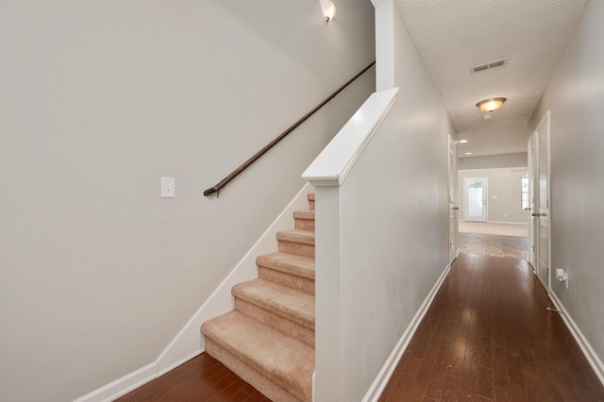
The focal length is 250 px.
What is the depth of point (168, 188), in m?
1.495
